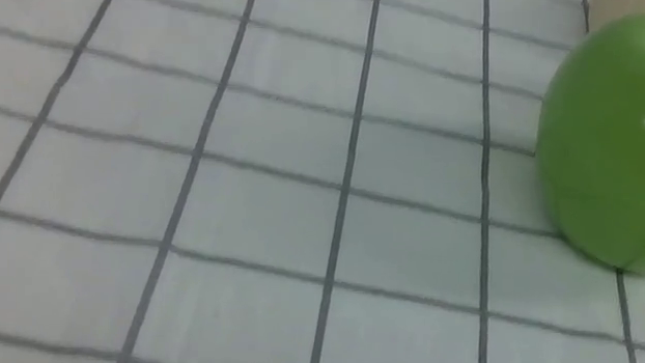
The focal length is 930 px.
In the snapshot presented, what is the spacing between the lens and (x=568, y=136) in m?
0.286

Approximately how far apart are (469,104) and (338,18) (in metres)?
0.067

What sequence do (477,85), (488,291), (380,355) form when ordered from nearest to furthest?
1. (380,355)
2. (488,291)
3. (477,85)

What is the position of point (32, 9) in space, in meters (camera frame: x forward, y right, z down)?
(0.352, -0.102, -0.060)

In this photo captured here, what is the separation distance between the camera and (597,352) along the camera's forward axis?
0.282 m

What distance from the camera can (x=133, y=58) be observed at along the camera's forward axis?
343 millimetres

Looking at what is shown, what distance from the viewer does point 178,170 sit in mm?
307

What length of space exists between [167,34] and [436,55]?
105 millimetres

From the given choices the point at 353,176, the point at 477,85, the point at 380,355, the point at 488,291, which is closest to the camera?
the point at 380,355

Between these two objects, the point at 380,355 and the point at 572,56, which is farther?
the point at 572,56

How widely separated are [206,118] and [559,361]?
143 millimetres

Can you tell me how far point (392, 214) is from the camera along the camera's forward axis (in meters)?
0.309

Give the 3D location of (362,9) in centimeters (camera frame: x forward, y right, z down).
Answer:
(39.3, 1.7, -7.1)

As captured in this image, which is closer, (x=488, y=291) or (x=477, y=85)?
(x=488, y=291)

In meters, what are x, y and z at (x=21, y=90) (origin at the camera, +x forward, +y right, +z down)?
(0.321, -0.097, -0.029)

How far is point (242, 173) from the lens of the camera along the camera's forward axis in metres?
0.311

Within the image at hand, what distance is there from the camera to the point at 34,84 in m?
0.324

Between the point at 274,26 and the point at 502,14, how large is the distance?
4.19 inches

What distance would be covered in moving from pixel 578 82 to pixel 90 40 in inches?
6.75

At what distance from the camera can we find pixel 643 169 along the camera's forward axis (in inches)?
10.67

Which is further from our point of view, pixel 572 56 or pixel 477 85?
pixel 477 85

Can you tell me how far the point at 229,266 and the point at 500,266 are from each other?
8.7 cm

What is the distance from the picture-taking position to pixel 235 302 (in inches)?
10.74
